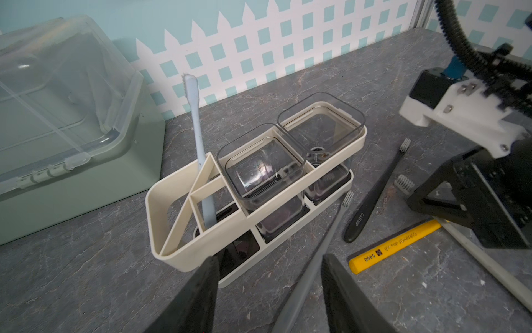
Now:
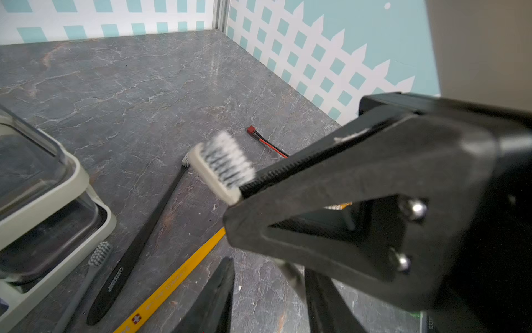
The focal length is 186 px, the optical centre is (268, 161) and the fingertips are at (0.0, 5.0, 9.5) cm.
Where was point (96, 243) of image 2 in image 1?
[344, 192]
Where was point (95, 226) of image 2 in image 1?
[345, 180]
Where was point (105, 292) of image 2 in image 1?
[354, 225]
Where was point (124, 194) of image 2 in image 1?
[353, 165]
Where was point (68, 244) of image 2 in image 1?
[332, 186]
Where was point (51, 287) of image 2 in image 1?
[322, 209]
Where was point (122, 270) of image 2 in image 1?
[363, 215]
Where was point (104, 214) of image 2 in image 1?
[349, 175]
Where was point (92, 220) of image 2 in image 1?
[344, 175]
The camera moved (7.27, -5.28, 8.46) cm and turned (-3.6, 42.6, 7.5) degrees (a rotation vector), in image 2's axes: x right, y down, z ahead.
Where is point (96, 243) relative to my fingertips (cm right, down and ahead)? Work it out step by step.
Same point in image 1: (344, 192)
Lens distortion: small
Corrected for the turn = (344, 192) rotated by (3.6, -42.6, -7.5) degrees = (202, 179)
Disparity in x = 202 - 96 = 106 px
Pixels from centre = 202 - 268 = -66 px
Depth = (focal length * move right - pixels from centre * move ahead) / disparity = (186 * 7.27 - (-66) * 8.46) / 106 = (1352.22 - (-558.36)) / 106 = 1910.58 / 106 = 18.0 cm
Right of the camera: about -16.7 cm
Down from the camera: about 7.5 cm
Offset = (right, down, depth) - fingertips = (-16.7, 7.5, 18.0) - (0.0, 5.0, 9.5) = (-16.7, 2.5, 8.5) cm
Between the fingers? no
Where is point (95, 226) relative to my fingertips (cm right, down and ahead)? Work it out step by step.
Same point in image 1: (345, 180)
Lens distortion: small
Corrected for the turn = (345, 180) rotated by (3.6, -42.6, -7.5) degrees = (201, 167)
Disparity in x = 201 - 95 = 106 px
Pixels from centre = 201 - 268 = -67 px
Depth = (focal length * move right - pixels from centre * move ahead) / disparity = (186 * 7.27 - (-67) * 8.46) / 106 = (1352.22 - (-566.82)) / 106 = 1919.04 / 106 = 18.1 cm
Right of the camera: about -16.9 cm
Down from the camera: about 5.9 cm
Offset = (right, down, depth) - fingertips = (-16.9, 5.9, 18.1) - (0.0, 5.0, 9.5) = (-16.9, 0.9, 8.6) cm
Between the fingers? no
